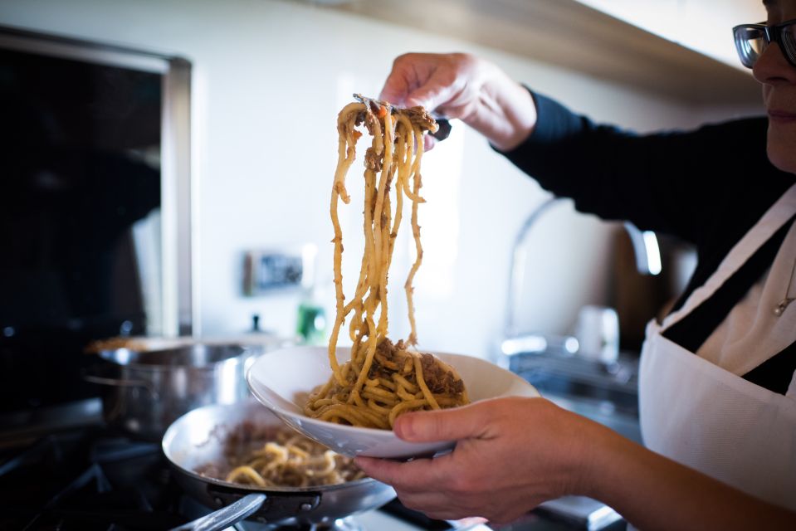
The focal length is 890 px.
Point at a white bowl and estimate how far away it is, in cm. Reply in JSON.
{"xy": [314, 369], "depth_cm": 80.6}
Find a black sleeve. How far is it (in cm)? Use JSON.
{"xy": [645, 168], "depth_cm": 98.5}
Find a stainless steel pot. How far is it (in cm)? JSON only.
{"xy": [168, 383], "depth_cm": 94.4}
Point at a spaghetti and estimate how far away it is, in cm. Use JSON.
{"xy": [372, 349], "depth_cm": 76.2}
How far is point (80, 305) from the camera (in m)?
1.04
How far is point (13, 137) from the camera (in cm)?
96.5
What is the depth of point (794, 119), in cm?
76.6
